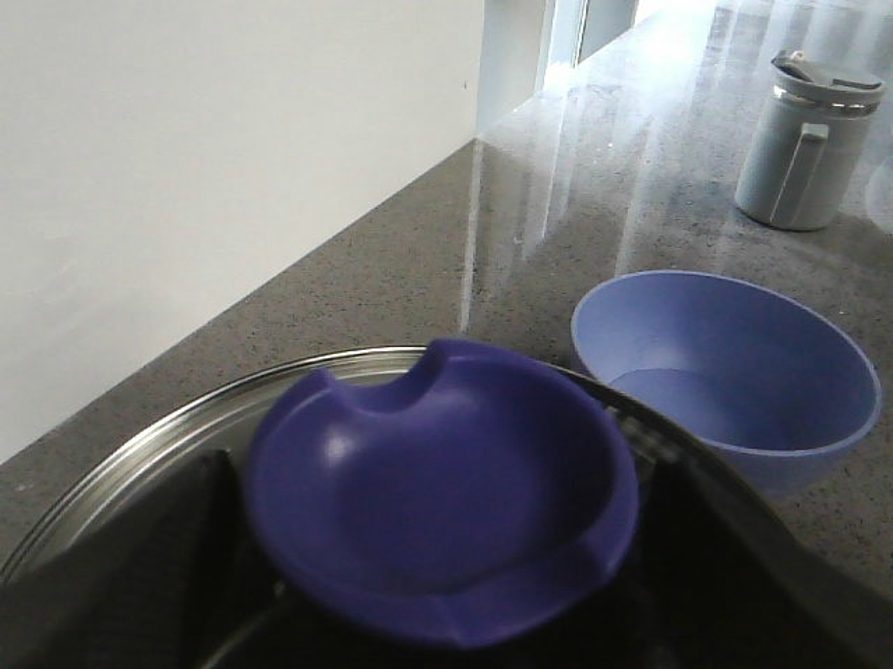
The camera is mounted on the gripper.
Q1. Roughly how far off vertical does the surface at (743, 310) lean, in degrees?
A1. 1

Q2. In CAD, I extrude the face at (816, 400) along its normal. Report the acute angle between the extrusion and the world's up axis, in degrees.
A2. 85

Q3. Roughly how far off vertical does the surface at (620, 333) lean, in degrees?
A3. 24

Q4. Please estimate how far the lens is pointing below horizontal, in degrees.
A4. 37

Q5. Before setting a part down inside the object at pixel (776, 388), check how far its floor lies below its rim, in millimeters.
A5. 60

